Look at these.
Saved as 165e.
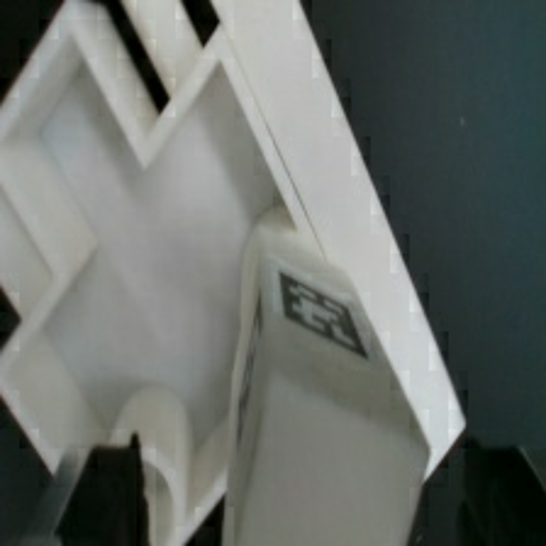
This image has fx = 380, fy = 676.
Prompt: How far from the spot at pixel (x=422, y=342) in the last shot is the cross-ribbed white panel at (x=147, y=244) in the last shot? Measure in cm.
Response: About 10.7 centimeters

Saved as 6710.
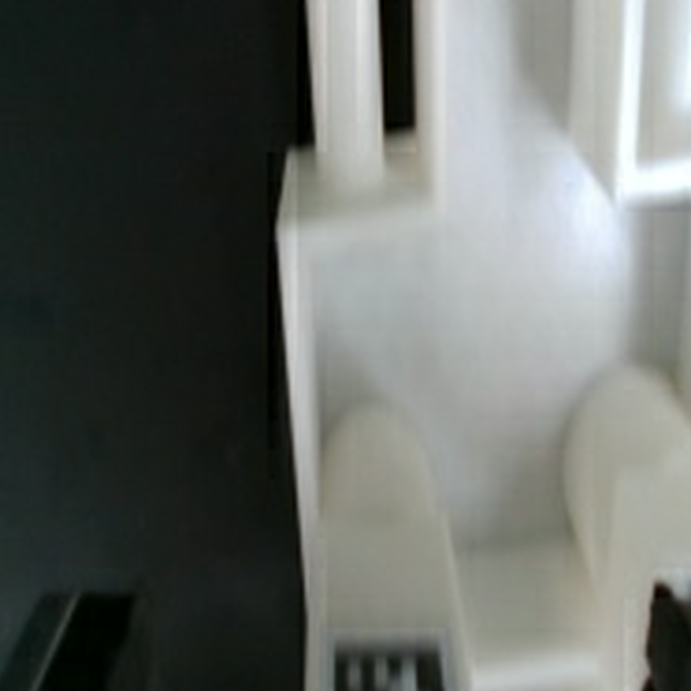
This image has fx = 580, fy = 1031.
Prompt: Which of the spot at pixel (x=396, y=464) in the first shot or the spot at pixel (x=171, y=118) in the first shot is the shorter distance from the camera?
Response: The spot at pixel (x=396, y=464) in the first shot

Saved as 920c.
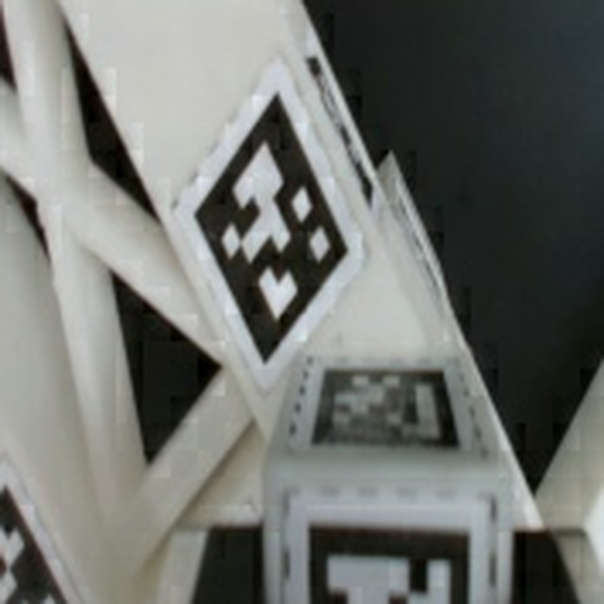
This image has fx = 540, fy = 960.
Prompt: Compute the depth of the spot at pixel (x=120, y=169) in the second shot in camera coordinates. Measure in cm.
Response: About 13.9 centimeters

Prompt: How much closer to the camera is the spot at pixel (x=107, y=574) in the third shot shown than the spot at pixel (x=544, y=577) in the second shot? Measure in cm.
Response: 2.9 centimeters

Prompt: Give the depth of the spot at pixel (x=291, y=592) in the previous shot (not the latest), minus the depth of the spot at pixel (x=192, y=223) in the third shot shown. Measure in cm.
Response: 6.5 centimeters

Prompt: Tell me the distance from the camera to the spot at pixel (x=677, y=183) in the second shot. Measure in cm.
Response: About 11.0 centimeters

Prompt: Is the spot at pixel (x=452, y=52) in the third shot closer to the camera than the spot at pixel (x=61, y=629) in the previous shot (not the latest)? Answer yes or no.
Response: No

